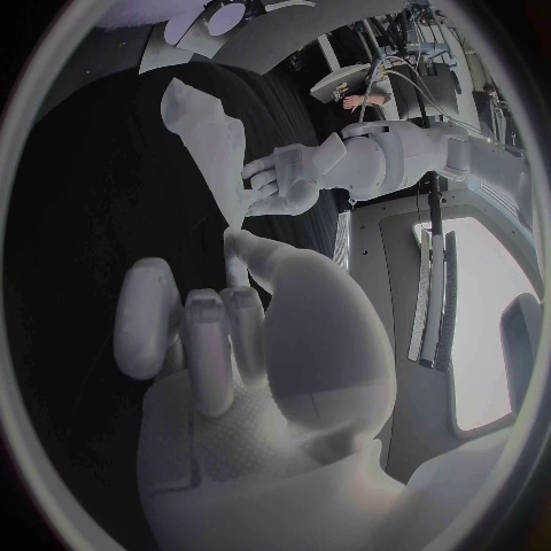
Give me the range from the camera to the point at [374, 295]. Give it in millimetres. 1578
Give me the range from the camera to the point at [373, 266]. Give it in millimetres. 1802
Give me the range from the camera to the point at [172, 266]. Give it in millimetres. 460
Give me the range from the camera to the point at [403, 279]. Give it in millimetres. 1446
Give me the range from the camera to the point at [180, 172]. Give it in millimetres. 484
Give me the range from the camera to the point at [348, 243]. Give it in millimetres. 2247
